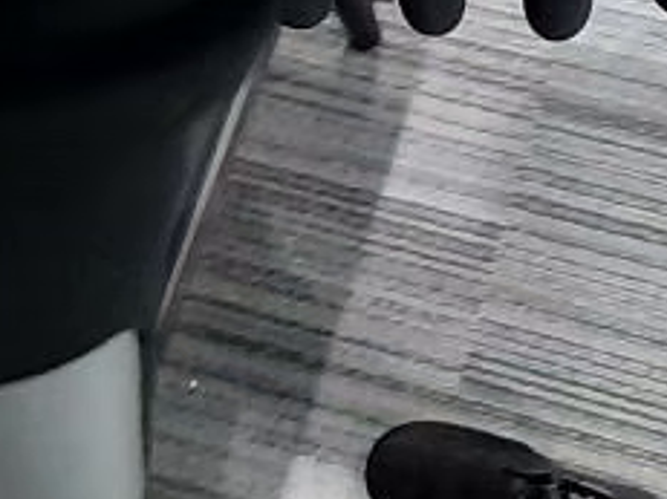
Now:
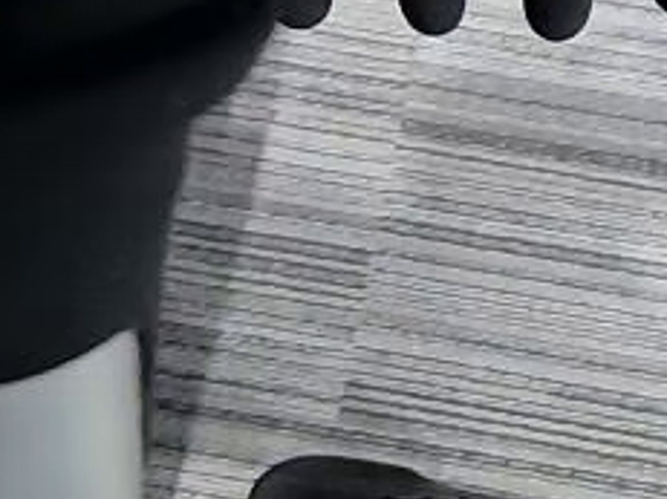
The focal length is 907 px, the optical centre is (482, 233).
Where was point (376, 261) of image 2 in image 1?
[507, 236]
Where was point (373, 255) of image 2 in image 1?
[504, 230]
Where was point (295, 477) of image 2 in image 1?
[415, 440]
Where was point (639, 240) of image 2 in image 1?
out of view
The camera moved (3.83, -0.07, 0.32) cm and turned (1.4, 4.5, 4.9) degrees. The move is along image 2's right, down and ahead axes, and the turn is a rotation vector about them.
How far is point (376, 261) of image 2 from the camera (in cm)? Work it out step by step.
Match in image 1: (507, 236)
Lens distortion: small
Corrected for the turn = (507, 236) rotated by (-1.4, -4.5, -4.9) degrees = (437, 259)
Parallax in x = 437 - 376 = 61 px
Pixels from centre = 437 - 482 = -45 px
Depth = (focal length * move right - pixels from centre * move ahead) / parallax = (907 * 3.83 - (-45) * 0.32) / 61 = (3473.81 - (-14.4)) / 61 = 3488.21 / 61 = 57.2 cm
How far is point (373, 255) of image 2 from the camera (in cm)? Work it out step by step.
Match in image 1: (504, 230)
Lens distortion: small
Corrected for the turn = (504, 230) rotated by (-1.4, -4.5, -4.9) degrees = (433, 253)
Parallax in x = 433 - 373 = 60 px
Pixels from centre = 433 - 482 = -49 px
Depth = (focal length * move right - pixels from centre * move ahead) / parallax = (907 * 3.83 - (-49) * 0.32) / 60 = (3473.81 - (-15.68)) / 60 = 3489.49 / 60 = 58.2 cm
